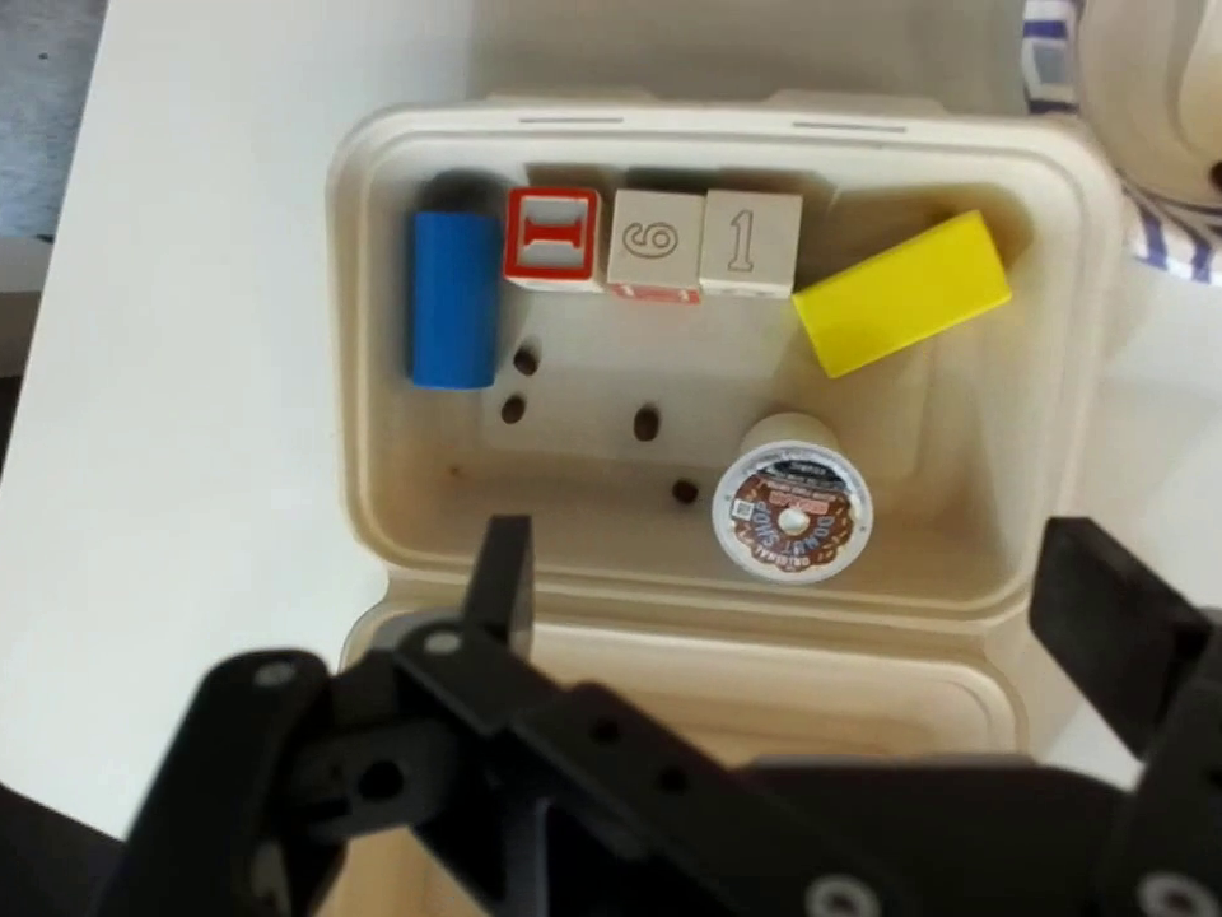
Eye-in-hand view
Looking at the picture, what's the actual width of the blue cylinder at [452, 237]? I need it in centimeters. 3.0 cm
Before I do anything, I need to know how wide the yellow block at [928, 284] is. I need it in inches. 1.2 in
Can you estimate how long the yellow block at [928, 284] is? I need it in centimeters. 6.1 cm
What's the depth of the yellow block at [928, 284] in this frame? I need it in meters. 0.292 m
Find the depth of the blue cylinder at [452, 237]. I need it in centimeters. 31.8 cm
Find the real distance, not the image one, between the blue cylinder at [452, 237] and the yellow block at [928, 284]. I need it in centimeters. 15.7 cm
